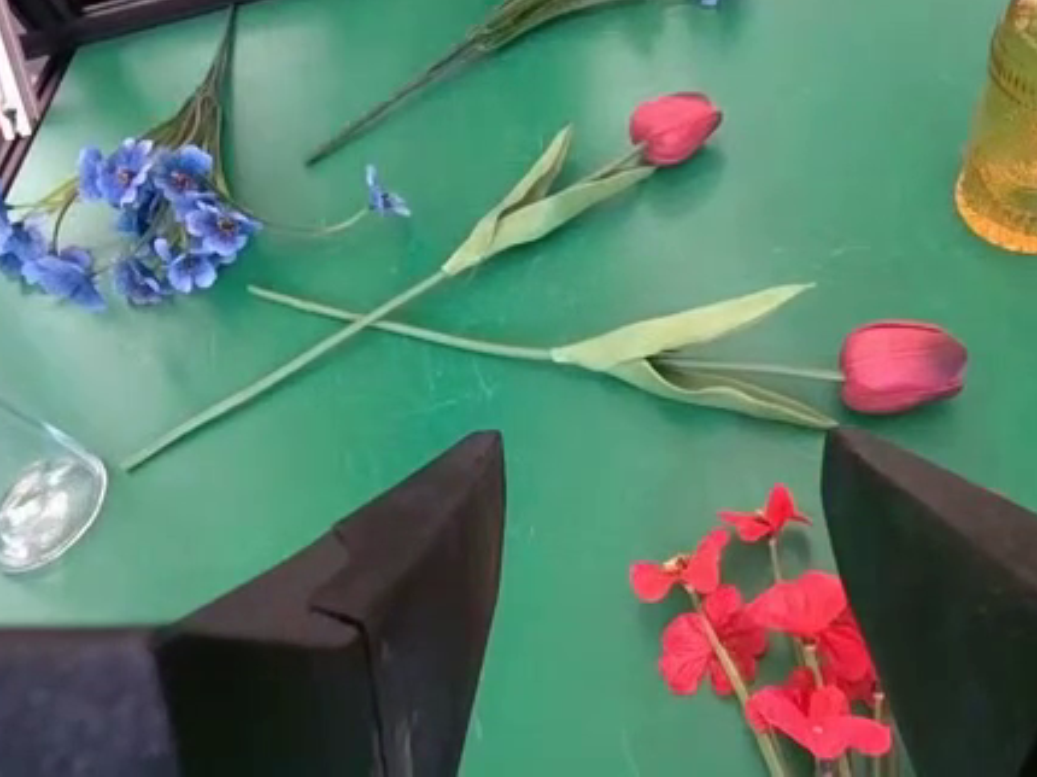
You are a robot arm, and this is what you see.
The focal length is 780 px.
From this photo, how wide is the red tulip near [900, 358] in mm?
around 43 mm

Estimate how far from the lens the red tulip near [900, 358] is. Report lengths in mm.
around 283 mm

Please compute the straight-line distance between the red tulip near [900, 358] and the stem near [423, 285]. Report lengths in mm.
around 218 mm

